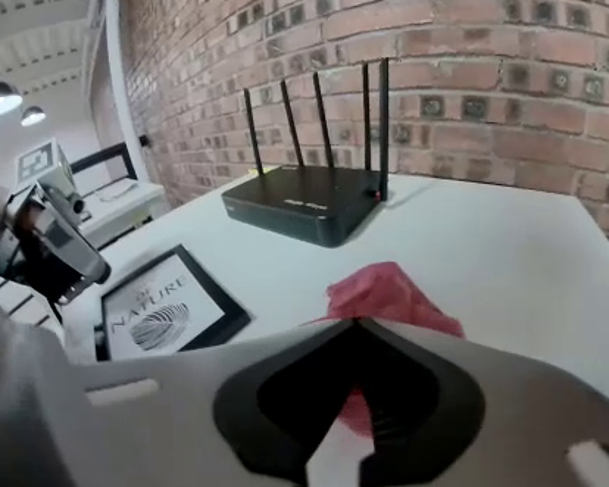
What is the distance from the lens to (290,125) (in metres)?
0.442

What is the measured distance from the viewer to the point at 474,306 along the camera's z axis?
159 millimetres

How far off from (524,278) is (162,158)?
5.967 feet

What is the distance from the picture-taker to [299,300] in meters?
0.223

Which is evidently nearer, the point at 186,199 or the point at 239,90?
the point at 239,90

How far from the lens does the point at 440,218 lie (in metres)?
0.277

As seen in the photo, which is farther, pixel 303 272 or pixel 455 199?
pixel 455 199

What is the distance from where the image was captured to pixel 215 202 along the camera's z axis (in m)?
0.512

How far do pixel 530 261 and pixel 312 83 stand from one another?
56.0 centimetres

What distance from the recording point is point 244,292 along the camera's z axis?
250 mm

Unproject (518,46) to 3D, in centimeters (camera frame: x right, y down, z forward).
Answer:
(33.3, -31.9, 16.3)

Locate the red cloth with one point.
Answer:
(392, 296)

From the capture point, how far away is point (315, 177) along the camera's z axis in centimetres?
38.2

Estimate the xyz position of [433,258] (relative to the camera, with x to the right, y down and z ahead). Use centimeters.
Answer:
(14.2, 2.0, 22.1)

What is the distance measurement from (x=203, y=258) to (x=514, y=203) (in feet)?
1.630

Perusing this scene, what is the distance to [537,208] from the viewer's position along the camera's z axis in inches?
9.09

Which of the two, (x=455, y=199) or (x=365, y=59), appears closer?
(x=455, y=199)

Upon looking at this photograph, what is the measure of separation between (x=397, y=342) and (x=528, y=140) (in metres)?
0.441
